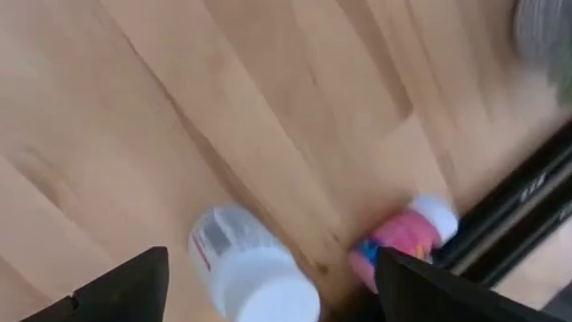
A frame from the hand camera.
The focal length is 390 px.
For the white bottle at <264, 295>, the stationary target, which direction must the toppled pink-labelled bottle at <421, 227> be moved horizontally in the image?
[A] right [B] left
Answer:
[B] left
If we drive the gripper forward 7.6cm, do the fingertips go past the point where they'd be even with the toppled pink-labelled bottle at <421, 227>?
[A] No [B] Yes
Answer:
[A] No
To place the toppled pink-labelled bottle at <421, 227> at the white bottle at <264, 295>, would a person move it down or up in the picture?
[A] up [B] down
Answer:
[B] down
From the camera's point of view, does the white bottle at <264, 295> need to move closer or farther to get to the toppled pink-labelled bottle at <421, 227>?
[A] closer [B] farther
Answer:
[B] farther
